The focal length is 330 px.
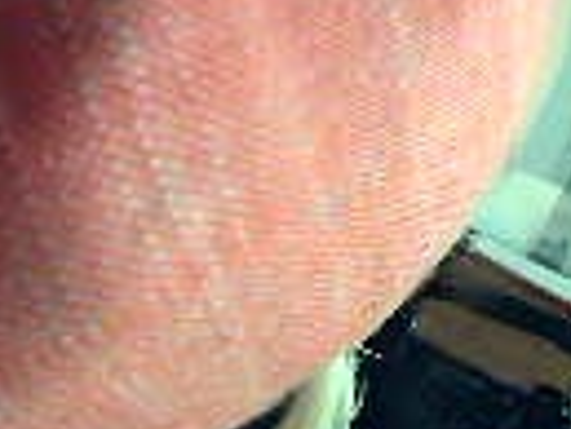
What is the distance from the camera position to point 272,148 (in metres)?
0.080

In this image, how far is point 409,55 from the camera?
97 mm

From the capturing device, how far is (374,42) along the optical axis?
8.1 centimetres

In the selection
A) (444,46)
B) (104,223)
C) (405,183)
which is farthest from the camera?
(405,183)

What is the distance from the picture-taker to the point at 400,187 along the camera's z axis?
15.0 cm

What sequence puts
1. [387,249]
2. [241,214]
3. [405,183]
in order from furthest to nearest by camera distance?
[387,249] → [405,183] → [241,214]

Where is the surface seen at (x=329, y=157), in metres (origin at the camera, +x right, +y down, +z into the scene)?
(0.013, -0.016, 0.098)

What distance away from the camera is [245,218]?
0.297 ft

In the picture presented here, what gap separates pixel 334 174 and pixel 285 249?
0.093ft

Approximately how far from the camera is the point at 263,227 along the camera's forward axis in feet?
0.322

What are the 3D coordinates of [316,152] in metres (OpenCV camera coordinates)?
(0.008, -0.016, 0.092)

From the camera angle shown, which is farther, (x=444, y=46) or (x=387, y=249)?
(x=387, y=249)

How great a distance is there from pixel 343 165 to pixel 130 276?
2.60 inches

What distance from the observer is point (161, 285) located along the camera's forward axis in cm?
8.8

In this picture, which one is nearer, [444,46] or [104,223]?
[104,223]

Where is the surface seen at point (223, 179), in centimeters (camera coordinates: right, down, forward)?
(-1.4, -0.7, 7.6)

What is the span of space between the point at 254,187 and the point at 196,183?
0.017 meters

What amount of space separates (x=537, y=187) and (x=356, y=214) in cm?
36.5

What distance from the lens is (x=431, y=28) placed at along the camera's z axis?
0.322 ft

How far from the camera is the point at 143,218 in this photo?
7.0 cm

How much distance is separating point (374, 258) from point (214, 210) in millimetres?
118
